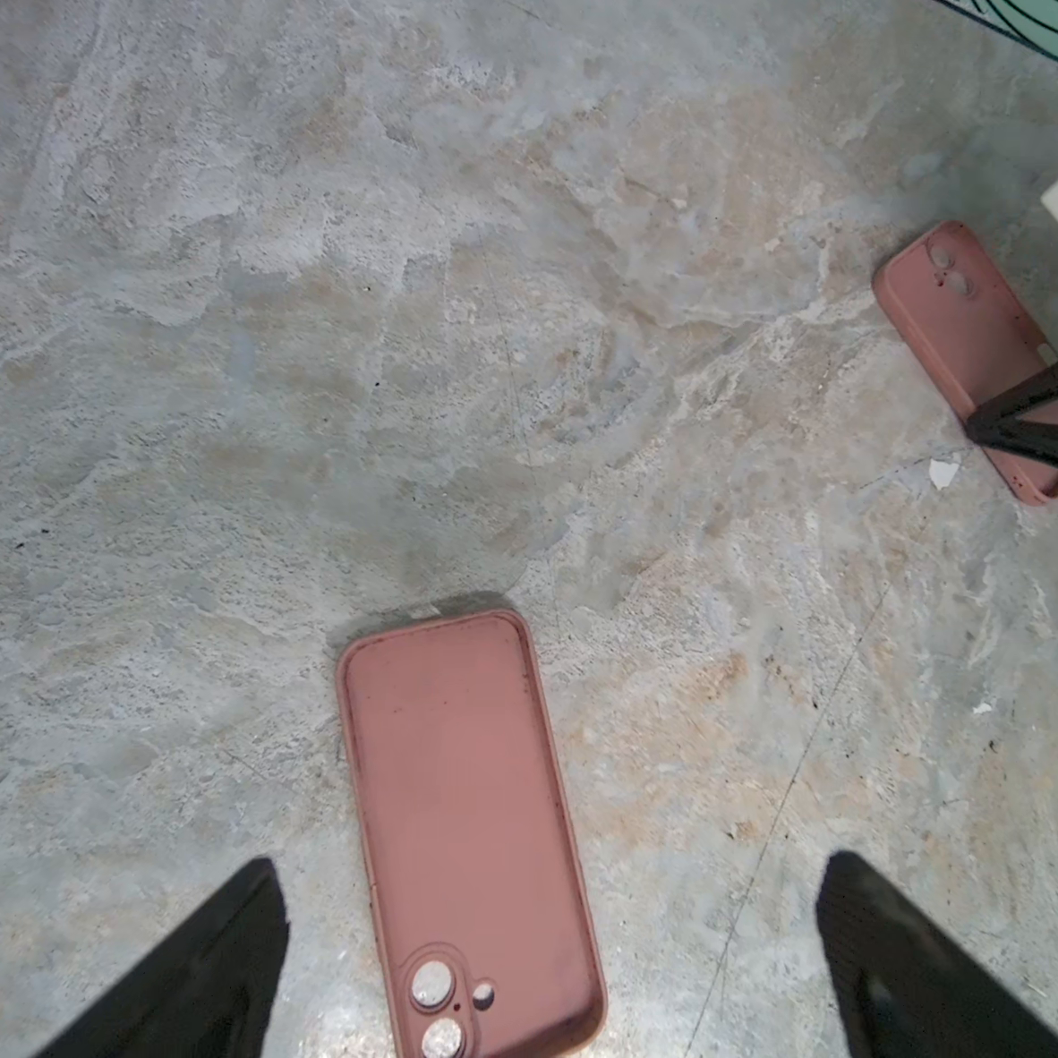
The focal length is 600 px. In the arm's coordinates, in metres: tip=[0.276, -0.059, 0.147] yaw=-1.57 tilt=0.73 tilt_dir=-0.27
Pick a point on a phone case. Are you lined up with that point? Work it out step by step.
Phone case: pixel (482, 910)
Spot straight below the gripper: (453, 772)
Offset right in the image ≈ 0.012 m
Offset up in the image ≈ -0.045 m
Image right, in the arm's axes = (cos(yaw), sin(yaw)) = (cos(-1.57), sin(-1.57)) = (0.001, -1.000)
Image up, in the arm's axes = (-sin(yaw), cos(yaw)) = (1.000, 0.001)
Move = offset right * image right + offset up * image up = 0.012 * (0.001, -1.000) + (-0.045) * (1.000, 0.001) = (-0.045, -0.012) m
Target = tip + move = (0.276, -0.059) + (-0.045, -0.012) = (0.231, -0.071) m
Distance to move = sqrt((-0.045)^2 + (-0.012)^2) = 0.047 m
Lined up (within 0.02 m)? 0.047 >= 0.02, so no
